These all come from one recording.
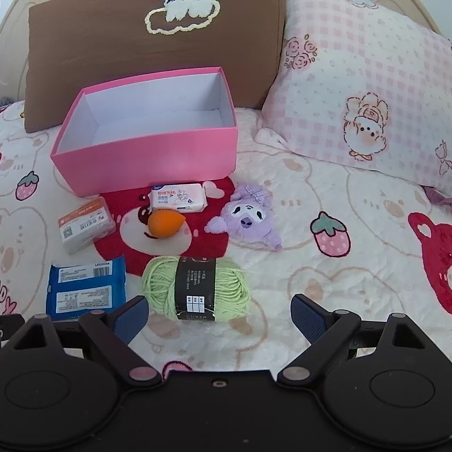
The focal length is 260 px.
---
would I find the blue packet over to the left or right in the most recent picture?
Left.
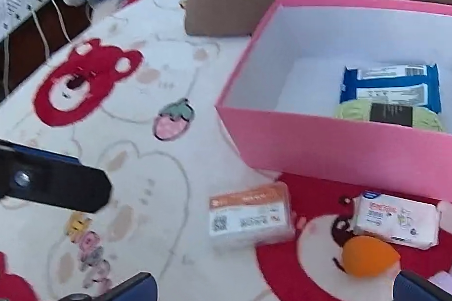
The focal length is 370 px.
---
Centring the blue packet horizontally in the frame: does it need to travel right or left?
Left.
